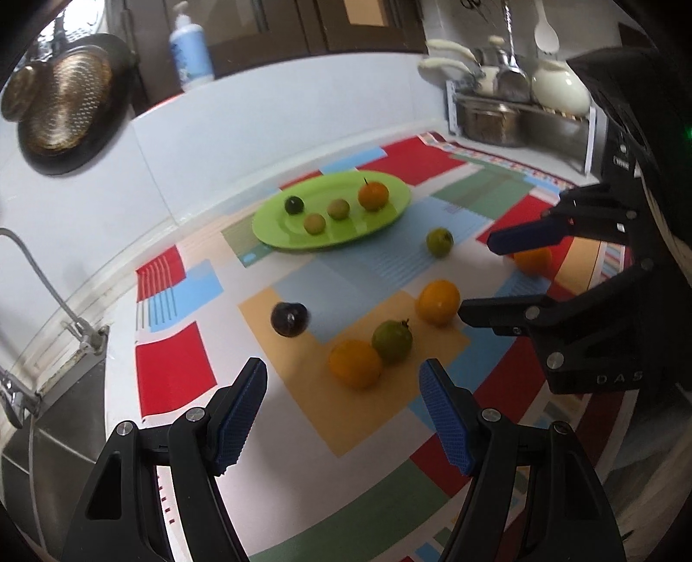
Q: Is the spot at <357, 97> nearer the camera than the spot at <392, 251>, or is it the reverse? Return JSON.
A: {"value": "spot at <392, 251>"}
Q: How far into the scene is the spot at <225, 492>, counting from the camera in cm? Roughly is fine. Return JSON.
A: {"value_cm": 13}
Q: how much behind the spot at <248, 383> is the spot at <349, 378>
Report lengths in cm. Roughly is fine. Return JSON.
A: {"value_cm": 7}
